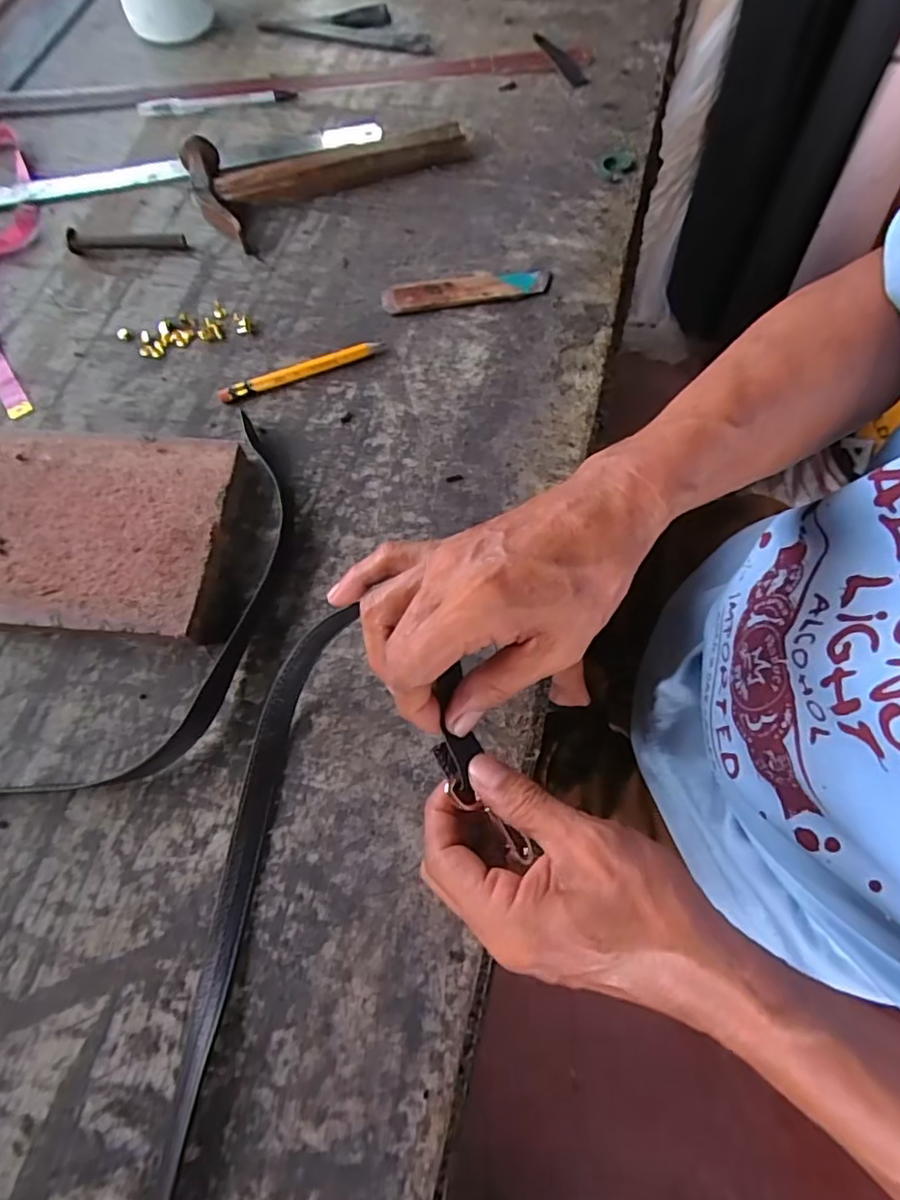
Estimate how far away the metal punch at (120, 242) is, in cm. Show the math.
Opposite edges: (65, 241), (190, 249)
Actual span ≈ 10.3 cm
Span in pixels = √((190 - 65)² + (249 - 241)²) = 125 px
Focal length ≈ 590 px
Distance from the camera = focal length × actual span / span in pixels = 590 × 10.3 / 125 = 48.6 cm
